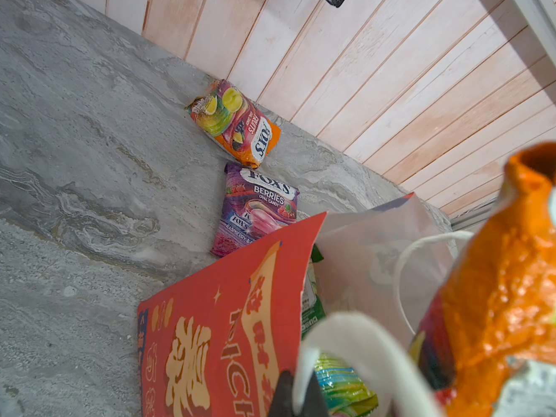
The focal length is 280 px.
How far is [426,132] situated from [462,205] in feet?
1.09

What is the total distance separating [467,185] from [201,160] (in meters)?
0.69

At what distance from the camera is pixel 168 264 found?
352 millimetres

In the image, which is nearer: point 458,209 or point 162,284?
point 162,284

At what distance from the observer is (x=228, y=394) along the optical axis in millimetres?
129

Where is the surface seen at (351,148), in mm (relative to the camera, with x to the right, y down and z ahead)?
(170, -127, 645)

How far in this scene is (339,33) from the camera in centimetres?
45.6

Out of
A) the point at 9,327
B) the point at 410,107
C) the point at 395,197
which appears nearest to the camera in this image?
the point at 9,327

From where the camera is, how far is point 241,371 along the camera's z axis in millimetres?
122

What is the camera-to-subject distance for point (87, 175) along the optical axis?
34.7cm

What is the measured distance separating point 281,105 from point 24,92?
1.217 ft

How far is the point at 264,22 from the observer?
45.1cm

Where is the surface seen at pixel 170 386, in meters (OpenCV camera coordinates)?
(-0.075, 0.119, 0.201)

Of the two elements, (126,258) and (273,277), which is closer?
(273,277)

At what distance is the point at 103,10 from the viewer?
1.476 feet

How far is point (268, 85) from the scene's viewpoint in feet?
1.75

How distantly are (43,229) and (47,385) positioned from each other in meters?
0.14
